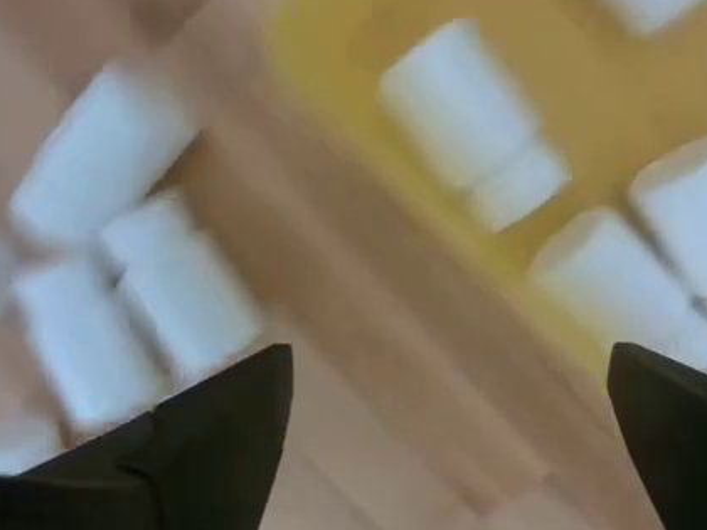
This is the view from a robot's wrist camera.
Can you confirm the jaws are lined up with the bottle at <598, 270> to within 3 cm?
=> no
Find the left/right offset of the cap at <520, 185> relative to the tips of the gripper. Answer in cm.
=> right 3.2 cm
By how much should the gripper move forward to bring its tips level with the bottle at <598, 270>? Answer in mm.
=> approx. 90 mm
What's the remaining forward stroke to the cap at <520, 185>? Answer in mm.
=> approx. 97 mm
